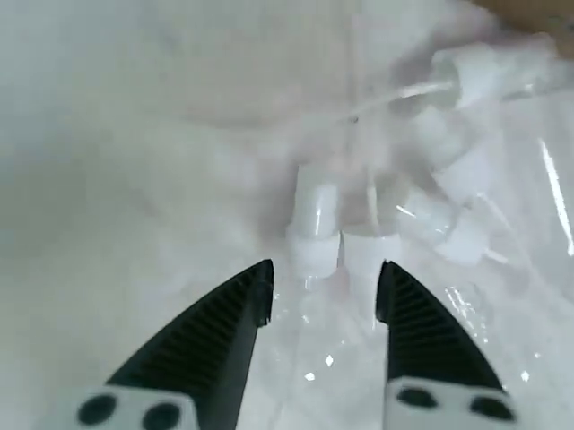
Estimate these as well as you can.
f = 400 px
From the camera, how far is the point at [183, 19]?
Its depth is about 0.160 metres.
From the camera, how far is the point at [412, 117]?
Its depth is about 0.171 metres.
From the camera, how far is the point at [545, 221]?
Its depth is about 0.185 metres.
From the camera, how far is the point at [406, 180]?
Its depth is about 0.175 metres.
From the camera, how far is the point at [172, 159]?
Its depth is about 0.170 metres.
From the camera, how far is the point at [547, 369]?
Its depth is about 0.202 metres.
